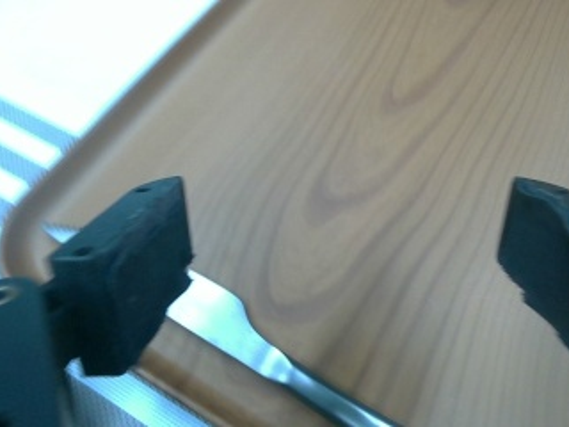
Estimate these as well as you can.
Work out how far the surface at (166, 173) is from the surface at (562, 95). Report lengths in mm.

220 mm

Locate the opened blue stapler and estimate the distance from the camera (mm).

I can't find the opened blue stapler in this picture.

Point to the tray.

(438, 134)

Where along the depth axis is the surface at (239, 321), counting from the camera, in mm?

162 mm

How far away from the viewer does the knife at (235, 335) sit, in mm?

159 mm

